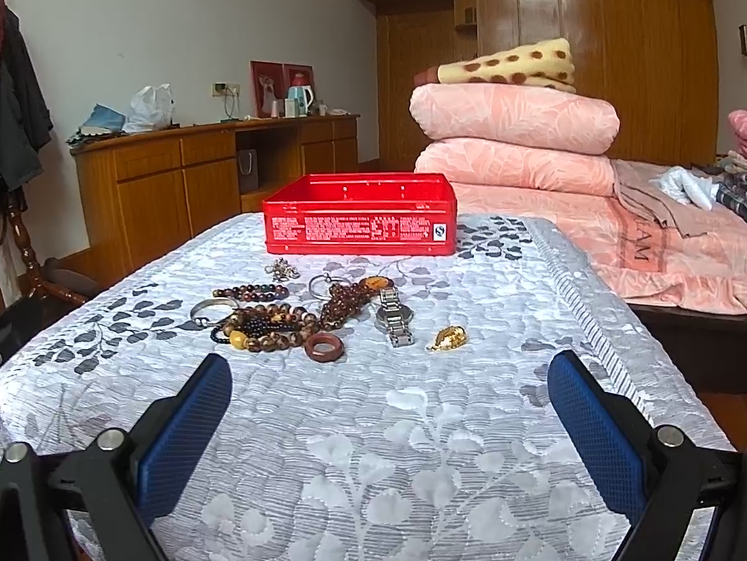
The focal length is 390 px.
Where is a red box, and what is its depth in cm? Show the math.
Pixel: (324, 212)
Endpoints: (263, 213), (456, 213)
Span in the image = 456 - 263 = 193 px
Physical span ≈ 24.1 cm
Depth = focal length * physical span / span in the image = 390 * 24.1 / 193 = 48.7 cm
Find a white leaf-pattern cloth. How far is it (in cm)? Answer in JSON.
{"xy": [409, 492], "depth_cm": 16.4}
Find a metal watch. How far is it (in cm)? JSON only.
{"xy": [391, 316], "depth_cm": 33.3}
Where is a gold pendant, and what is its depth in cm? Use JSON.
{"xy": [452, 336], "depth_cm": 30.3}
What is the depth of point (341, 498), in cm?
16.1
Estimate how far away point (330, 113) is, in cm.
292.0
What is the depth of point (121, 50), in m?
1.611
